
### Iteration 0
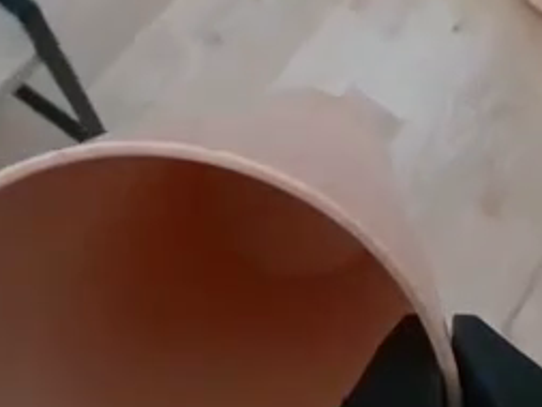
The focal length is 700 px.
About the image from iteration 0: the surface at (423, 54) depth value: 20.6 inches

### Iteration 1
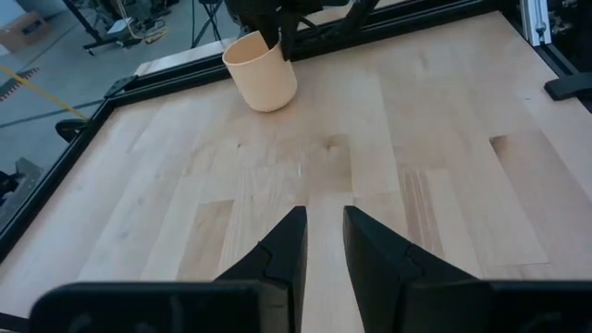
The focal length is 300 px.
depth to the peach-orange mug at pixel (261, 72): 15.4 inches
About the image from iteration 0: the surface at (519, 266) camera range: 18.7 inches
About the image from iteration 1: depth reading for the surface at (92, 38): 170.4 inches
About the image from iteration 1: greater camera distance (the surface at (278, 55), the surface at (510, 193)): the surface at (278, 55)
